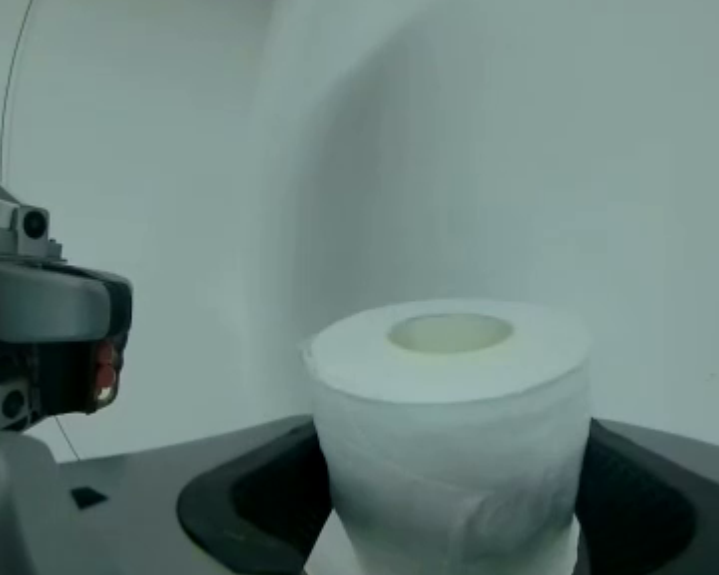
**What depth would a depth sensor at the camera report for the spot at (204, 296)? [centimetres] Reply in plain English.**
Its depth is about 92.1 cm.

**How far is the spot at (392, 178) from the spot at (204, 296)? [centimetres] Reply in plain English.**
Close to 84.0 cm.

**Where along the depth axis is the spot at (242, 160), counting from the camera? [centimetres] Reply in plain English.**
The spot at (242, 160) sits about 94.0 cm away.

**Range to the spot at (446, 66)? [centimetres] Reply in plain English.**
19.1 cm or so.

